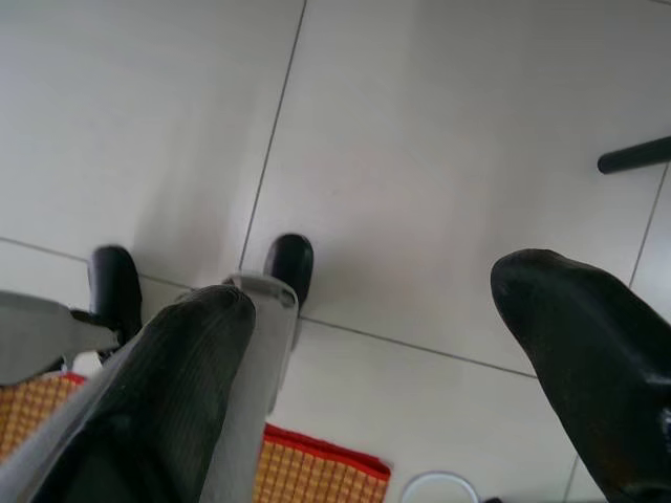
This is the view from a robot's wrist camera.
In this picture, how far from the camera is point (534, 258)?
a. 15.0 centimetres
b. 5.1 centimetres
c. 8.7 centimetres
d. 25.7 centimetres
=> c
I need to know which of point (210, 441) and point (342, 94) is farther from the camera.
a. point (342, 94)
b. point (210, 441)
=> a
Tell me how far into the scene point (18, 359) sits, measured from the camera.
a. 41.6 centimetres
b. 21.7 centimetres
=> a
Guess how far point (321, 209) is from the lens.
a. 196.0 centimetres
b. 61.3 centimetres
c. 34.3 centimetres
d. 109.6 centimetres
=> b
Judging from the image, how far is point (342, 94) from point (321, 209)?
a. 9.9 centimetres
b. 16.6 centimetres
=> b
Nearer to camera: point (6, 330), or point (301, 349)?
a. point (301, 349)
b. point (6, 330)
=> b
